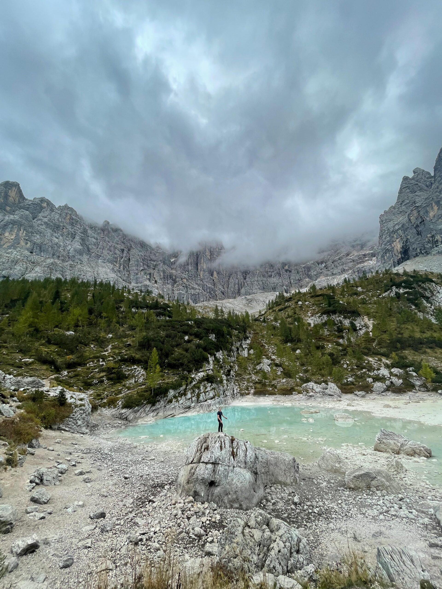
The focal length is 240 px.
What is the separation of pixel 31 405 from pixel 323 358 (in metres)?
75.9

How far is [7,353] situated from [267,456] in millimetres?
58826

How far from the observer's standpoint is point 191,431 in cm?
3256

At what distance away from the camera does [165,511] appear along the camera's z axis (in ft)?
37.5

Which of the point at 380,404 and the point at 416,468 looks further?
the point at 380,404

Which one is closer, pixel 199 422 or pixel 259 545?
pixel 259 545

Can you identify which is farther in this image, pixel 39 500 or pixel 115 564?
pixel 39 500

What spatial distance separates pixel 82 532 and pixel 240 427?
27595mm

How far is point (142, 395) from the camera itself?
150ft

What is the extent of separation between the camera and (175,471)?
17109mm

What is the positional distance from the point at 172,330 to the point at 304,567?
71324 millimetres

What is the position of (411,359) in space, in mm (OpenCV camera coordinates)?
(58016, 19924, 72375)

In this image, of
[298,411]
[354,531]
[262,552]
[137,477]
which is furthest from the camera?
[298,411]

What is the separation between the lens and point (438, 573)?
794 centimetres

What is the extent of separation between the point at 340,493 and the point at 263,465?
4.66 metres

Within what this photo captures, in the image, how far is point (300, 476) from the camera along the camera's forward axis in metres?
16.3

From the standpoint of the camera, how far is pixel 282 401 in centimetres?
6078

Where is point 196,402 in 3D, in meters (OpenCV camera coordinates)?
(-5.45, 23.77, 52.25)

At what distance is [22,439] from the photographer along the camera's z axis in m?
17.2

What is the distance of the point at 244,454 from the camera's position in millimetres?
14516

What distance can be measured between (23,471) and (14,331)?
64.7 metres

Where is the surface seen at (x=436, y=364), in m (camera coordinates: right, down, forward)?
(62.51, 20.28, 68.81)

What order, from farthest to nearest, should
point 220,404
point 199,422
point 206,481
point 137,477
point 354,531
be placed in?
point 220,404, point 199,422, point 137,477, point 206,481, point 354,531
